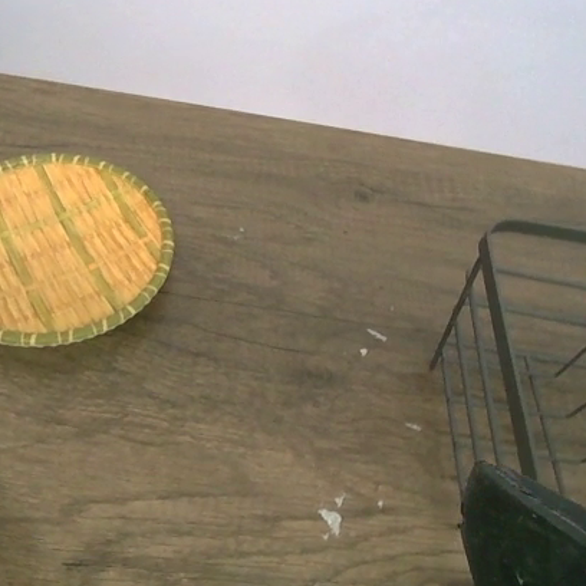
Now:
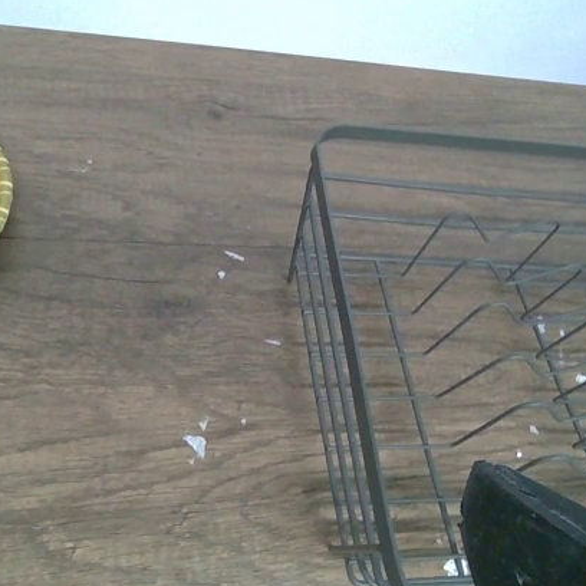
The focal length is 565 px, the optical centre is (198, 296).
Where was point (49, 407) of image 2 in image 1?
[190, 459]
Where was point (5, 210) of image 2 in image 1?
[166, 267]
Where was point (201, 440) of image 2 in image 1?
[337, 516]
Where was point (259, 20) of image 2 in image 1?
[411, 111]
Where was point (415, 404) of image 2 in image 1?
hidden
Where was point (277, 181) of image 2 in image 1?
[422, 266]
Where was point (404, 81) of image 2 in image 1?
[555, 178]
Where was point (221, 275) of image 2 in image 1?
[363, 352]
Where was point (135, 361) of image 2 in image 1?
[275, 426]
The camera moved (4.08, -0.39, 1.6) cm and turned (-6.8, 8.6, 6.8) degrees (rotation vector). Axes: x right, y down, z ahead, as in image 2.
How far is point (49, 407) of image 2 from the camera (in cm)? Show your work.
Same point in image 1: (190, 459)
Lens distortion: small
Corrected for the turn = (190, 459) rotated by (6.8, -8.6, -6.8) degrees = (121, 395)
Parallax in x = 121 - 49 = 72 px
Pixels from centre = 121 - 198 = -77 px
Depth = (focal length * move right - pixels from centre * move ahead) / parallax = (565 * 4.08 - (-77) * 1.6) / 72 = (2305.2 - (-123.2)) / 72 = 2428.4 / 72 = 33.7 cm
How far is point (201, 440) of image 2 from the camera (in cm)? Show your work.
Same point in image 1: (337, 516)
Lens distortion: small
Corrected for the turn = (337, 516) rotated by (6.8, -8.6, -6.8) degrees = (266, 425)
Parallax in x = 266 - 201 = 65 px
Pixels from centre = 266 - 198 = 68 px
Depth = (focal length * move right - pixels from centre * move ahead) / parallax = (565 * 4.08 - 68 * 1.6) / 65 = (2305.2 - 108.8) / 65 = 2196.4 / 65 = 33.8 cm
